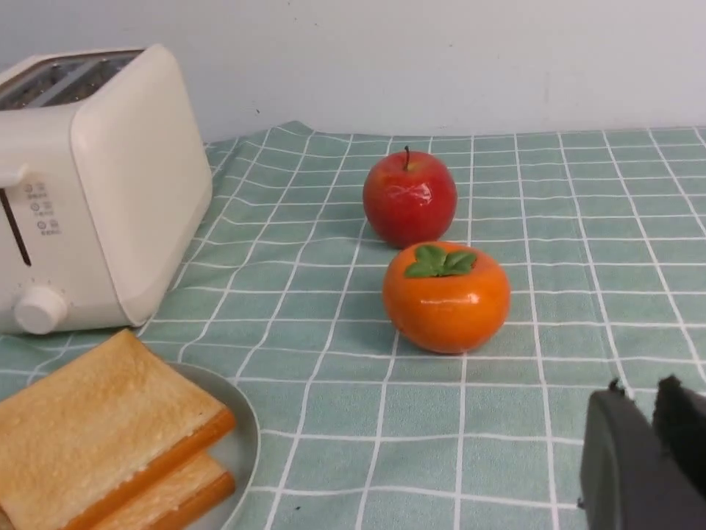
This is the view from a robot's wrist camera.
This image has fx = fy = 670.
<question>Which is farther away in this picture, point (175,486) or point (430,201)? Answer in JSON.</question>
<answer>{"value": "point (430,201)"}</answer>
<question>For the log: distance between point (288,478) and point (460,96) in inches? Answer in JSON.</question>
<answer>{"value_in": 20.9}</answer>
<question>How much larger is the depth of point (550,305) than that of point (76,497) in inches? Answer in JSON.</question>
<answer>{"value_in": 5.8}</answer>
